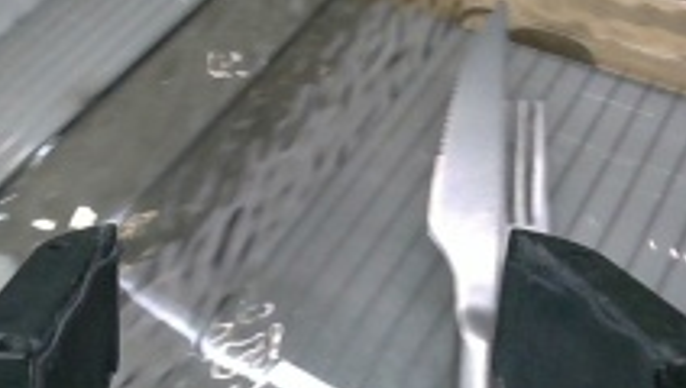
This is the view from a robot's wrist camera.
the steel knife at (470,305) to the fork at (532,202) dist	4.8 centimetres
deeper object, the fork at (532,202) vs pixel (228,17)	the fork at (532,202)
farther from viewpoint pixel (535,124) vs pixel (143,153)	pixel (535,124)
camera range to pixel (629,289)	8.6 centimetres
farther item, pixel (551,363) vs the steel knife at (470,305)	the steel knife at (470,305)
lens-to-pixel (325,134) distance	23.8 centimetres
